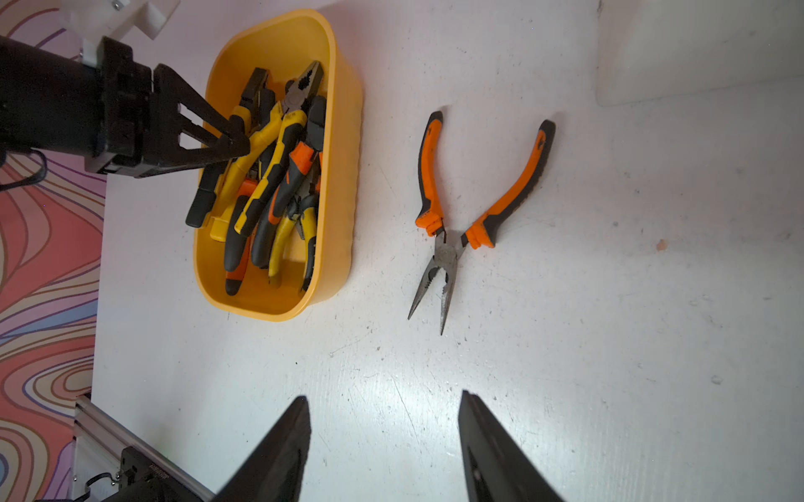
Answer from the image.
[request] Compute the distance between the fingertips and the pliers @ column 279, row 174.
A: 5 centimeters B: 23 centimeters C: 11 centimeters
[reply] B
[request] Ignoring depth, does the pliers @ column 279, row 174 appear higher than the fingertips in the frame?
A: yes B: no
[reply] A
